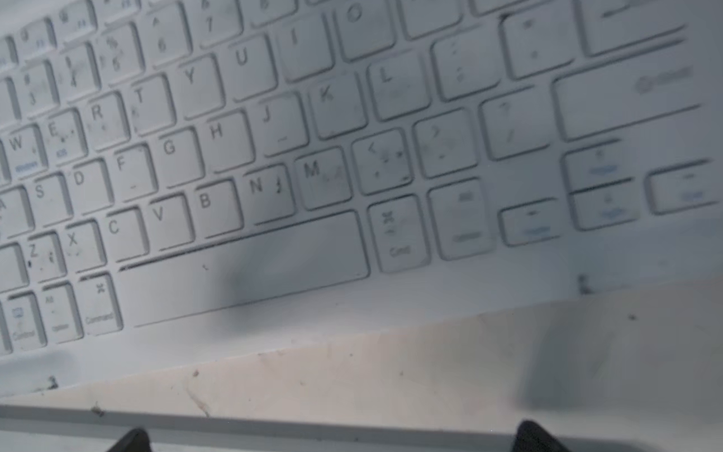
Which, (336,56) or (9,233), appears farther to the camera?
(9,233)

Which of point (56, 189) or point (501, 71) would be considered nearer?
point (501, 71)

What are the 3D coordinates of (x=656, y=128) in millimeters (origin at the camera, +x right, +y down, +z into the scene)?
(69, -22, 98)

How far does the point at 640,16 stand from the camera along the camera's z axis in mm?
96

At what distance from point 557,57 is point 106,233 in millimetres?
142

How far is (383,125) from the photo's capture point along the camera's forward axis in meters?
0.10

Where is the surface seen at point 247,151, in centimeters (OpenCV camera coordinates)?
(-3.5, -2.1, 11.0)

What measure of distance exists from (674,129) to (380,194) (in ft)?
0.23

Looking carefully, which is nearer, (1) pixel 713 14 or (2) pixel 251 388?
(1) pixel 713 14

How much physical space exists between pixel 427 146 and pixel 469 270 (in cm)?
3.3

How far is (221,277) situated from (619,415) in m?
0.12

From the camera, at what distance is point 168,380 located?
0.12 m

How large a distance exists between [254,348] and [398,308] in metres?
0.05

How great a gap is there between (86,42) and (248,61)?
0.06m

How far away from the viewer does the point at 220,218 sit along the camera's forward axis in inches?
4.46

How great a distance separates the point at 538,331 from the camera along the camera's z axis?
0.10 metres

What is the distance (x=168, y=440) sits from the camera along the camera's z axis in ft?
0.41

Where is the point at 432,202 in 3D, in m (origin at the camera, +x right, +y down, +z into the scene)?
(0.019, -0.006, 0.105)

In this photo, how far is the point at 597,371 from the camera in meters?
0.10

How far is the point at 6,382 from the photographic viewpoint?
0.432 ft

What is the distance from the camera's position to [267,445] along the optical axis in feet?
0.39
